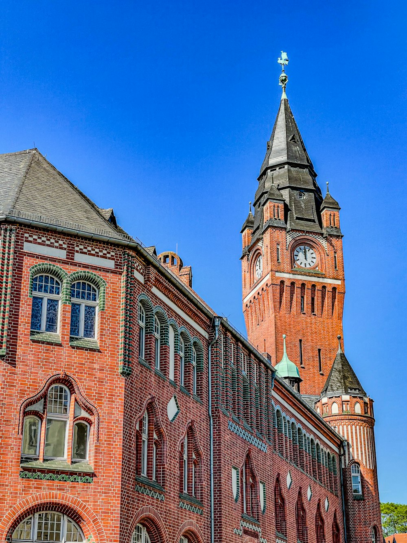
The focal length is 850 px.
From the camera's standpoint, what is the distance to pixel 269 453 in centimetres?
3750

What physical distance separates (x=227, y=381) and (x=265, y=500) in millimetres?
6426

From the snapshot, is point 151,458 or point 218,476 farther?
point 218,476

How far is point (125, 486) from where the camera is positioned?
22.8 metres

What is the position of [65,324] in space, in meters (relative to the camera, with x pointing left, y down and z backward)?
(3.79, 1.44, -23.36)

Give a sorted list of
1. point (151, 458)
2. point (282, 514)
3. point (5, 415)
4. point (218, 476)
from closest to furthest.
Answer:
1. point (5, 415)
2. point (151, 458)
3. point (218, 476)
4. point (282, 514)

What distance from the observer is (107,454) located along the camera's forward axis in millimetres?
22656

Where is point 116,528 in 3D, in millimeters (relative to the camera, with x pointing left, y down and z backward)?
(2247, 6641, -22031)

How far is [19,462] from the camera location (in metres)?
21.3

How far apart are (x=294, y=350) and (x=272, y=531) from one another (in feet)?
135

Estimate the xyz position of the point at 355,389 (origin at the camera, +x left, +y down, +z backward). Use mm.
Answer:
(-10622, 8225, -59375)

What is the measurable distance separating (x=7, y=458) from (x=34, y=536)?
206 centimetres

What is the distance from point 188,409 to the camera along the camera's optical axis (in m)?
28.7

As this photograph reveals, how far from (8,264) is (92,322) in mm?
2876

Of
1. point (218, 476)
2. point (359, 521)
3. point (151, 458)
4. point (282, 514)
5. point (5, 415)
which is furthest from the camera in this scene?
point (359, 521)

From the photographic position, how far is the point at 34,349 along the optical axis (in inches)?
890

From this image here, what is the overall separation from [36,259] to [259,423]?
1638 centimetres

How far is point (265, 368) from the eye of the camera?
127 feet

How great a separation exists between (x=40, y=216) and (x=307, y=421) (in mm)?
26639

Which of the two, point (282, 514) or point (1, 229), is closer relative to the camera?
point (1, 229)

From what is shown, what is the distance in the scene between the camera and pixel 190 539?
2780cm

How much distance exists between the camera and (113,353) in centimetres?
2381

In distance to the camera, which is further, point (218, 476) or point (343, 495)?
point (343, 495)
